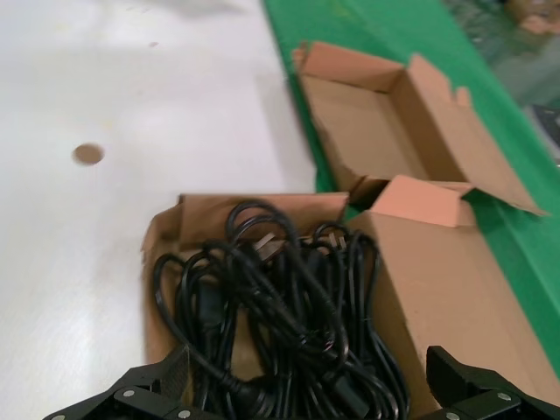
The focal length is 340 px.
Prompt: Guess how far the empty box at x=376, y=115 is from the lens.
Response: 21.7 in

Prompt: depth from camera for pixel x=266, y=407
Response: 9.7 in

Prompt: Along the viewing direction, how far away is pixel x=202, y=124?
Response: 16.4 in

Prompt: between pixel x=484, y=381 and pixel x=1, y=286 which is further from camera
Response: Pixel x=1, y=286

